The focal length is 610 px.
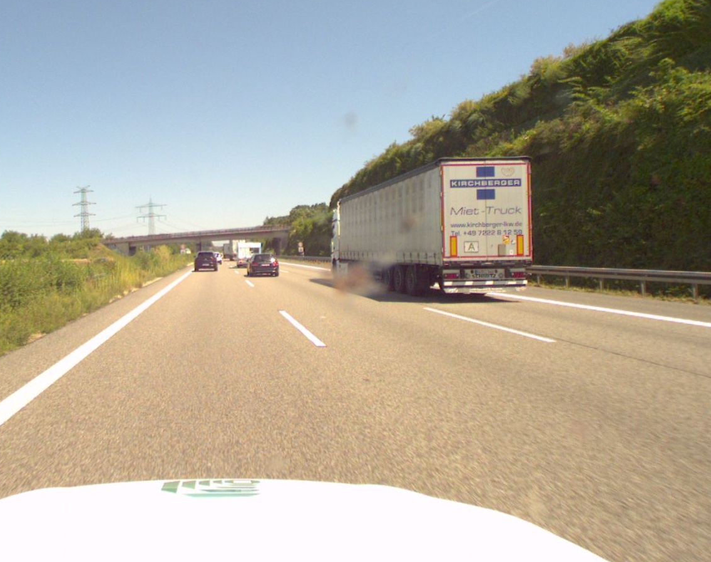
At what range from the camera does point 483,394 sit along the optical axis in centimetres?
683

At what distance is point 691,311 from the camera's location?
1586 cm

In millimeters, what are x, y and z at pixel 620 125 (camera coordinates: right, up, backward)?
(10201, 6310, -27893)

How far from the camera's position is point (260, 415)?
18.3 feet

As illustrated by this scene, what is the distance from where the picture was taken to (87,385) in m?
6.51

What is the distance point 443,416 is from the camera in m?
5.92

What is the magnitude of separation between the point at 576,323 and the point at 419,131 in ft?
196

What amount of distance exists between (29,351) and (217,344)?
2995 mm

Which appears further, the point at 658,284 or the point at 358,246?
the point at 358,246

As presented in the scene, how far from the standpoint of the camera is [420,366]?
8.35 m

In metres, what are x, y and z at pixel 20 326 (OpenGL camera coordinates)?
(-5.86, -0.83, -9.62)

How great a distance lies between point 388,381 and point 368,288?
1737 cm

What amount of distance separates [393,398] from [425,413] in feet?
2.37

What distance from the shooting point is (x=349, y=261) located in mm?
30692

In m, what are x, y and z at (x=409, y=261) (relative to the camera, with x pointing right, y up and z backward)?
(1.49, 0.64, -20.90)

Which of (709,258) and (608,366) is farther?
(709,258)

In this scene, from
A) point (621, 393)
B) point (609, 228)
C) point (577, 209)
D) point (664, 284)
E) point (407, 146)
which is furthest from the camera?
point (407, 146)

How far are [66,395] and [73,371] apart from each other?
134 centimetres

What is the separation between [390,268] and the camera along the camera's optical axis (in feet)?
76.1

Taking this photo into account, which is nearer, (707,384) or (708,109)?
(707,384)

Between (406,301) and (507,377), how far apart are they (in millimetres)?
10896

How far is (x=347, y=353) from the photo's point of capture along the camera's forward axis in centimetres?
935

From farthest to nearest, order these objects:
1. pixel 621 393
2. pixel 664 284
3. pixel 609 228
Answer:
pixel 609 228 > pixel 664 284 > pixel 621 393
